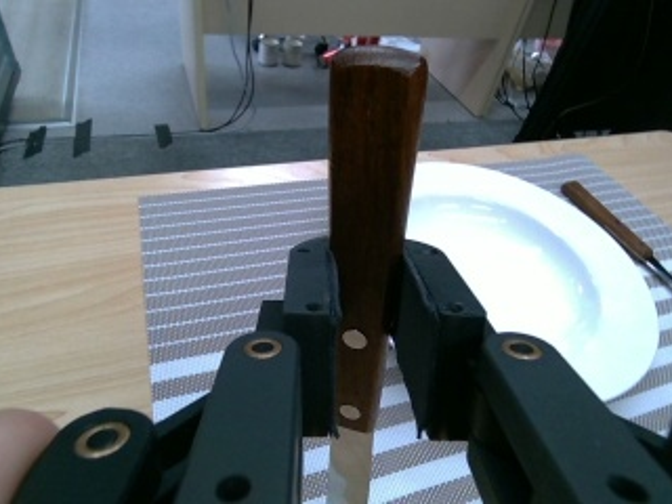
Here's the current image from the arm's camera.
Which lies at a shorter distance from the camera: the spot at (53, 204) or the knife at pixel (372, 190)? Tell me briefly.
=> That's the knife at pixel (372, 190).
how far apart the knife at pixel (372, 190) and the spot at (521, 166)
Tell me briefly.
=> About 42.0 cm, straight-line.
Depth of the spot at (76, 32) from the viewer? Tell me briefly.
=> It's about 203.8 cm away.
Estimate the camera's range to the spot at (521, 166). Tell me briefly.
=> It's 45.9 cm away.
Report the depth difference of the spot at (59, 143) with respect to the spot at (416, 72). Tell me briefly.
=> By about 137.4 cm.
